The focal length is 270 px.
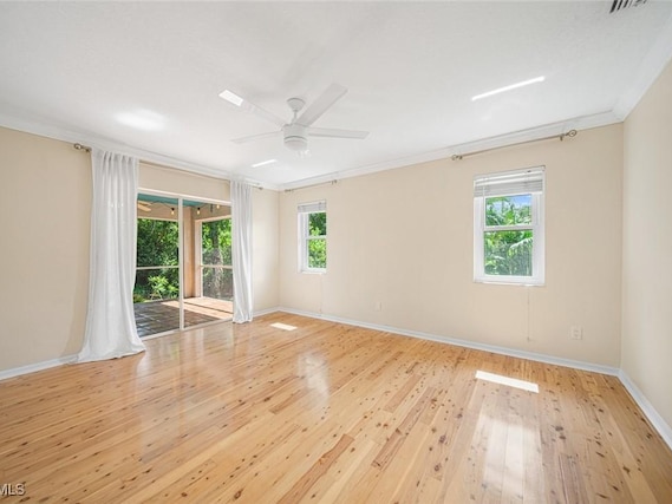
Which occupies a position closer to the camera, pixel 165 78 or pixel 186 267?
pixel 165 78

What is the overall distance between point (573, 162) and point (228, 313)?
17.6ft

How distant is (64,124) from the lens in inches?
107

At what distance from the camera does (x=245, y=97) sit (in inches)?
90.7

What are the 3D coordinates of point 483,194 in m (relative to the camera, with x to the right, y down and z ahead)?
(1.83, -0.73, 3.51)

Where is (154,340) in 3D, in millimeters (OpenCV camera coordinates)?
(-2584, 1246, 3681)

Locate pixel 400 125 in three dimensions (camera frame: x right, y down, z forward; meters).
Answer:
(0.68, -1.36, 2.96)

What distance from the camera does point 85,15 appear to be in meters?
1.48

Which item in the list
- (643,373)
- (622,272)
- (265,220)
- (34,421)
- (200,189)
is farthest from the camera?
(265,220)

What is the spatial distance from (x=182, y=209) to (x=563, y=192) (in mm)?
4956

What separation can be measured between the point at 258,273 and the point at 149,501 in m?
4.01

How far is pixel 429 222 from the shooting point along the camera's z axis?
3869 millimetres

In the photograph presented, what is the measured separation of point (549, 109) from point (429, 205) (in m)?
1.55

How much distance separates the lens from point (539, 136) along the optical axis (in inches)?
123

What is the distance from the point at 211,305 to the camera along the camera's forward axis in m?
5.06

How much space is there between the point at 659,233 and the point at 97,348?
5320mm

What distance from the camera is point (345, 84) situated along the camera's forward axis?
219 cm

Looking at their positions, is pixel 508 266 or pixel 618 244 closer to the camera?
pixel 618 244

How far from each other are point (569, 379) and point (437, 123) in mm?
2857

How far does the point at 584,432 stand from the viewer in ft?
6.48

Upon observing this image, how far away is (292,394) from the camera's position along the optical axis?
7.80 ft

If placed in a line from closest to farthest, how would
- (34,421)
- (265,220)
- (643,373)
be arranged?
(34,421), (643,373), (265,220)
